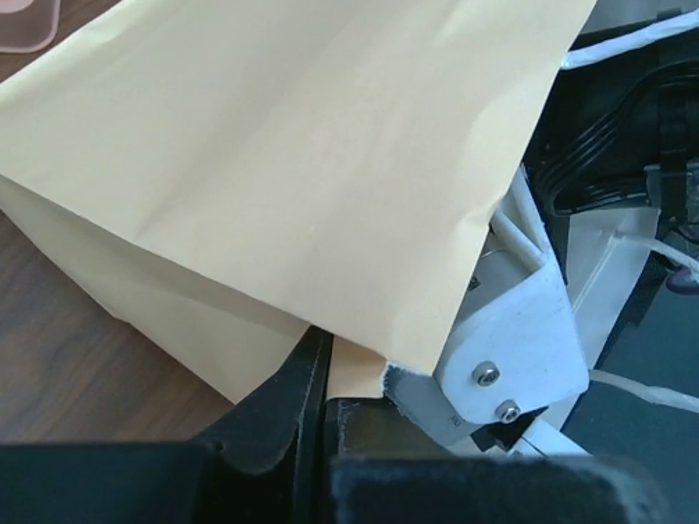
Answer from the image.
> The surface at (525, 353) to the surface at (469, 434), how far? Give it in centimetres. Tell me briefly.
The straight-line distance between the surface at (525, 353) and the surface at (469, 434) is 3cm.
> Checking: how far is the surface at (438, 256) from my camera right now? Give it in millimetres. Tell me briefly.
From the lens, the surface at (438, 256) is about 114mm away.
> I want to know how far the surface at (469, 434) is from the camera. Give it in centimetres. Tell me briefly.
In camera coordinates, the surface at (469, 434) has a depth of 13cm.
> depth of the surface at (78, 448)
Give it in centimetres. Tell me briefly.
In this image, the depth of the surface at (78, 448) is roughly 3cm.
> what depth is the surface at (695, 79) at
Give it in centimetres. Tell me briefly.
The surface at (695, 79) lies at roughly 14cm from the camera.
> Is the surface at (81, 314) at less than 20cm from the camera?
no
